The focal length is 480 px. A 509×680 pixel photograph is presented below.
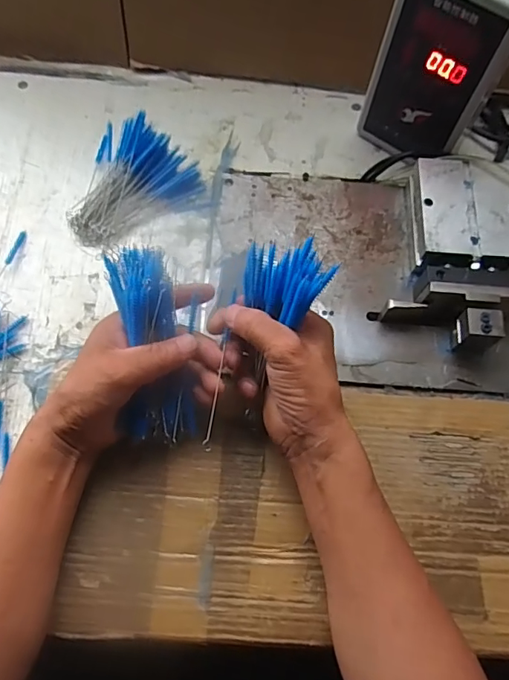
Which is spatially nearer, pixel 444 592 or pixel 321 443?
pixel 321 443

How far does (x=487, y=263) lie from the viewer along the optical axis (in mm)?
462

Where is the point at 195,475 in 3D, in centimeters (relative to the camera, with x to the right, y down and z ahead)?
(-5.1, 11.6, 40.4)

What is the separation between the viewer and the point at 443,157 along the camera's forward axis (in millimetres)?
504

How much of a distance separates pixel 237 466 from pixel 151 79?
47.2cm

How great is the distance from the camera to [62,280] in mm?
477

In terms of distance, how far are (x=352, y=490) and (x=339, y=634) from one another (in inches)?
4.16

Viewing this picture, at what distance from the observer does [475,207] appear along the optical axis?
18.79 inches

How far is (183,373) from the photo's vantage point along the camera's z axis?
38.4cm

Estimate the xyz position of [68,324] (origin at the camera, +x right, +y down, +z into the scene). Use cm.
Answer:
(-17.8, -1.4, 45.8)

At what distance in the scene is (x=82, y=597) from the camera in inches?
14.40

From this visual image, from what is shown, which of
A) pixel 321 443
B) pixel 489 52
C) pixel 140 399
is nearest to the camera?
pixel 321 443

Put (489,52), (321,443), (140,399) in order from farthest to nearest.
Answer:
(489,52)
(140,399)
(321,443)

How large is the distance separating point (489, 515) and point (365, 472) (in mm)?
148

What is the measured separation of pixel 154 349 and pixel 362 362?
0.20m

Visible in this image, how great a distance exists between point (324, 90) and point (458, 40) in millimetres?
198

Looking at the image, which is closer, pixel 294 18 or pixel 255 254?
pixel 255 254

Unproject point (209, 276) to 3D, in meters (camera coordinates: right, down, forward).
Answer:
(-0.044, -0.061, 0.476)

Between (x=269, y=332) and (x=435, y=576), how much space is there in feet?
0.80

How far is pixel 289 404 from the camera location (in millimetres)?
342

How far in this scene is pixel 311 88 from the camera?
0.60 m

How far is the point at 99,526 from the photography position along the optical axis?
15.32 inches

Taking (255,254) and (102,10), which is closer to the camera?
(255,254)
